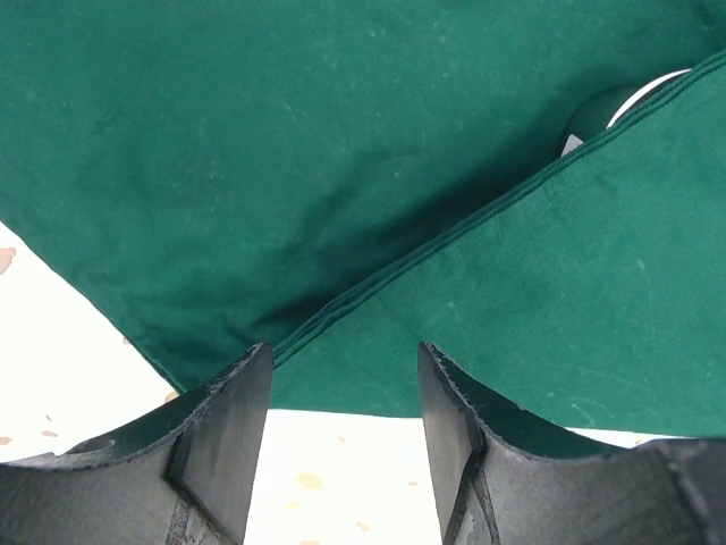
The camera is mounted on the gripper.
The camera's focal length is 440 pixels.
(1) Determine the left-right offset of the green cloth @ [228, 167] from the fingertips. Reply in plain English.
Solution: Taken left-right from the claw, the green cloth @ [228, 167] is located 5.5 centimetres left.
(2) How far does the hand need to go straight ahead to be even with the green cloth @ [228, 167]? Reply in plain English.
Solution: Only counting the approach direction, the green cloth @ [228, 167] is forward of the fingertip plane by 8.7 centimetres.
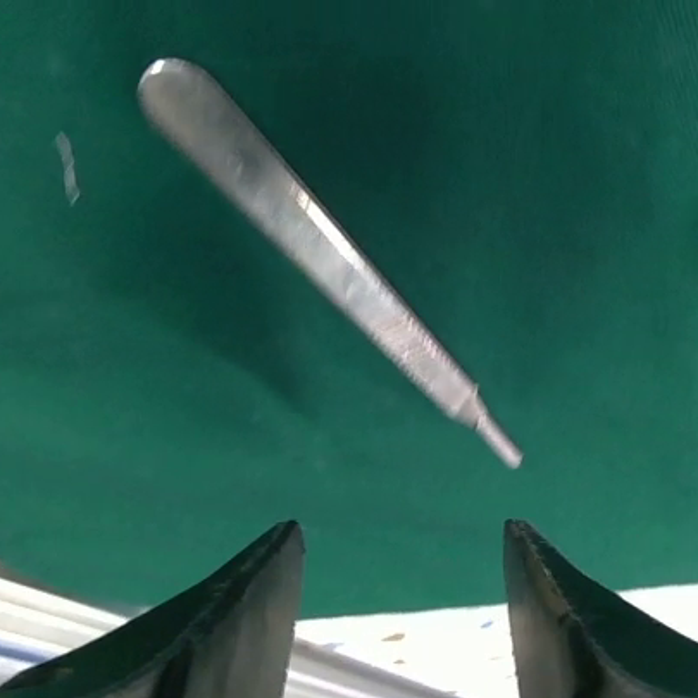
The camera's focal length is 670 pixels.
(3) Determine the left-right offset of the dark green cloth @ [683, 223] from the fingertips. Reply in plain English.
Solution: Taken left-right from the claw, the dark green cloth @ [683, 223] is located 5.2 centimetres right.
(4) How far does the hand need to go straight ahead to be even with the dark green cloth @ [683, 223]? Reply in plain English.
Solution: Only counting the approach direction, the dark green cloth @ [683, 223] is forward of the fingertip plane by 2.6 centimetres.
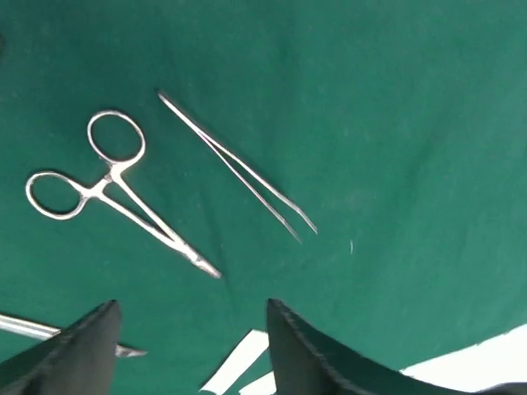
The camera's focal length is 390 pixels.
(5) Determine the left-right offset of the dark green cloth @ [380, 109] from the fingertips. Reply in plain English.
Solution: Taken left-right from the claw, the dark green cloth @ [380, 109] is located 9.7 centimetres right.
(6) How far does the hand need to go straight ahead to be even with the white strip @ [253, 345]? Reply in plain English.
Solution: Only counting the approach direction, the white strip @ [253, 345] is forward of the fingertip plane by 5.6 centimetres.
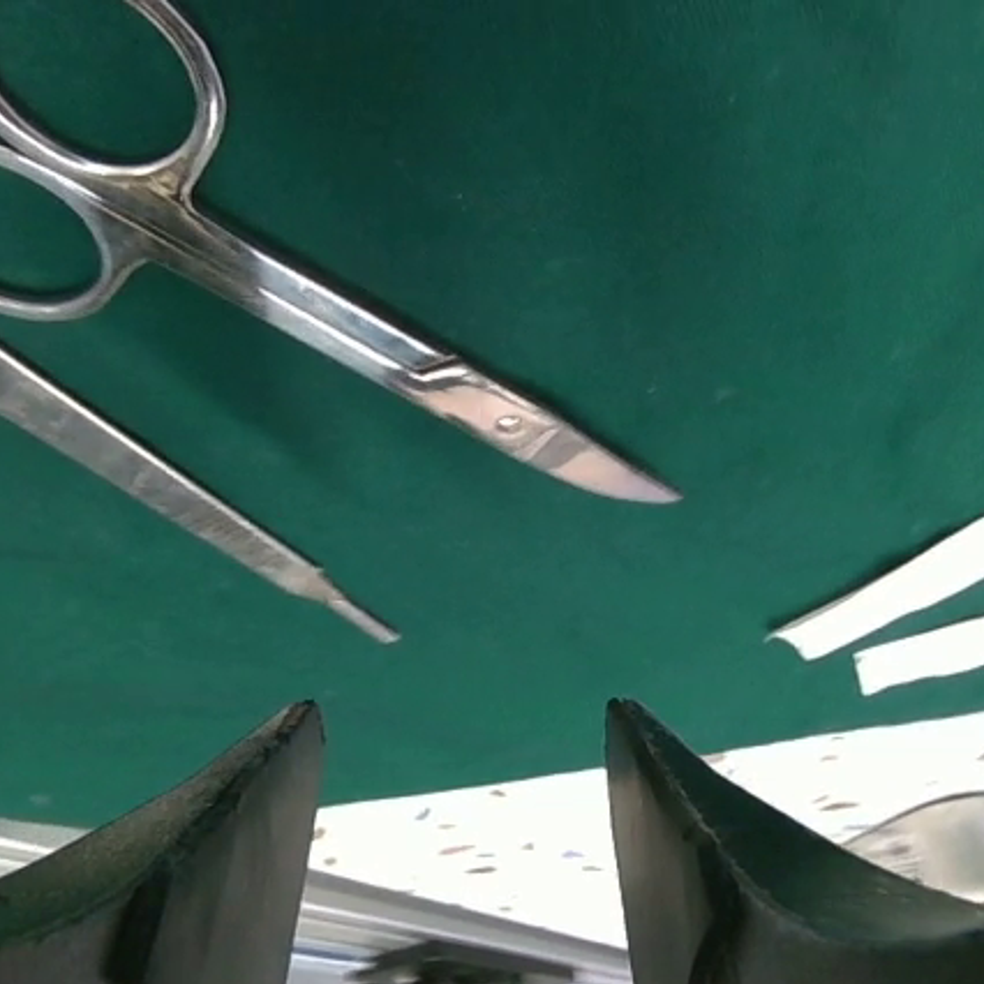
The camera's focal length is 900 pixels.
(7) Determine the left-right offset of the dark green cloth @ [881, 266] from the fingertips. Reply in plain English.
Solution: Taken left-right from the claw, the dark green cloth @ [881, 266] is located 6.4 centimetres right.
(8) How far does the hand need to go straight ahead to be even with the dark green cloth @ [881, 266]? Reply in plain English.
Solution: Only counting the approach direction, the dark green cloth @ [881, 266] is forward of the fingertip plane by 4.2 centimetres.
